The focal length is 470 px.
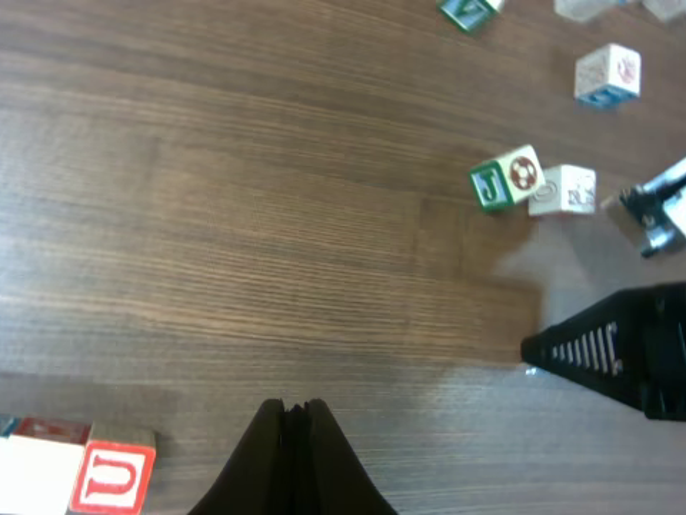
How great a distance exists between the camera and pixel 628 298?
266mm

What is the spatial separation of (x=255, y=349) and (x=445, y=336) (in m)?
0.126

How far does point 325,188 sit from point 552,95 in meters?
0.200

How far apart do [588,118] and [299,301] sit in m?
0.271

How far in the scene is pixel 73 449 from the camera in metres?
0.189

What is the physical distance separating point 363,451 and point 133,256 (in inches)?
6.83

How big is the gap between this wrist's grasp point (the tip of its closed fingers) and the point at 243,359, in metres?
0.164

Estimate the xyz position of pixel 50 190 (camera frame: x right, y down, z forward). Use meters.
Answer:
(-0.144, -0.033, 0.215)

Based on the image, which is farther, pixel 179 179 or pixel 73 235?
pixel 179 179

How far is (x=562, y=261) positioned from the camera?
0.353 meters

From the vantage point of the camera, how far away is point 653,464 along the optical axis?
380 mm

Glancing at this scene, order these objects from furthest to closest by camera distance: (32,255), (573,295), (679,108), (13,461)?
1. (679,108)
2. (573,295)
3. (32,255)
4. (13,461)

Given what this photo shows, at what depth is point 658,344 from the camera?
9.65 inches

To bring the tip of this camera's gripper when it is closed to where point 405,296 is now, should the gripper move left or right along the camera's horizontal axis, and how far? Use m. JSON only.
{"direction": "right", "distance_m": 0.048}

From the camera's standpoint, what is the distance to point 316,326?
270 millimetres

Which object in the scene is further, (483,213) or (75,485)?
(483,213)

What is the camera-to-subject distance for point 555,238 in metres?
0.351

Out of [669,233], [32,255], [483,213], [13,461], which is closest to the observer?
[13,461]

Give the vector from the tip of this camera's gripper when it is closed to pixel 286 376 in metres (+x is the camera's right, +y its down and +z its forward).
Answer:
(-0.022, 0.033, 0.166)

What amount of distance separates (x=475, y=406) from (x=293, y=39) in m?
0.259

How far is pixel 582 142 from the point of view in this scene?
368mm

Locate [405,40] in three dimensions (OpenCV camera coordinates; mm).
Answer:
(40, -141, 305)

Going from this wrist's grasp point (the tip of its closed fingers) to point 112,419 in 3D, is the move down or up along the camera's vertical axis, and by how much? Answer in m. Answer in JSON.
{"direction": "down", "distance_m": 0.047}

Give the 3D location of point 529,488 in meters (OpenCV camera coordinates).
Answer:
(0.127, 0.158, 0.328)

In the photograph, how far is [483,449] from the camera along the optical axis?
314 millimetres

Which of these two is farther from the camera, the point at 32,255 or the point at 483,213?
the point at 483,213

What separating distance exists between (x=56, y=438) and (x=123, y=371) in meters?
0.043
